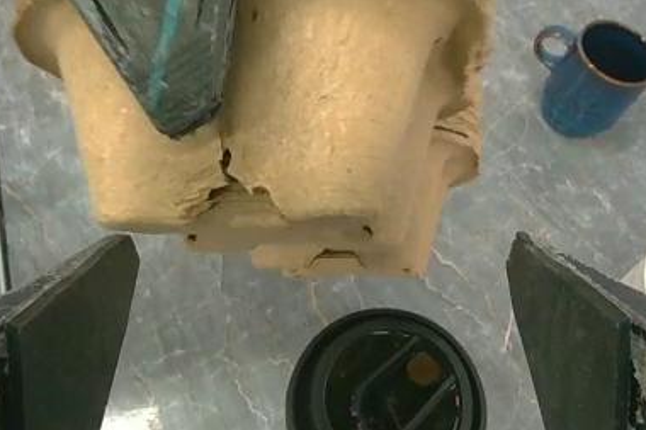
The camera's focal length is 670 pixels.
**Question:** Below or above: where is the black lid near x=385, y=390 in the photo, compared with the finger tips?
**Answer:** below

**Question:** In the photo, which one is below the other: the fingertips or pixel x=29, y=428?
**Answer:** pixel x=29, y=428

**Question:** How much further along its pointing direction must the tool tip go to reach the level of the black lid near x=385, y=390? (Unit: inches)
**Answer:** 1.2 in

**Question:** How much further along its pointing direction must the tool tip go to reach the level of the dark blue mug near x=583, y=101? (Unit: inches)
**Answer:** 10.9 in

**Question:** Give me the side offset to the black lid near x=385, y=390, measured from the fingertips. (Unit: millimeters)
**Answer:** right by 26 mm

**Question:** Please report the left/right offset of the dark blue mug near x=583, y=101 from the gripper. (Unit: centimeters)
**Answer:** right by 19.5 cm

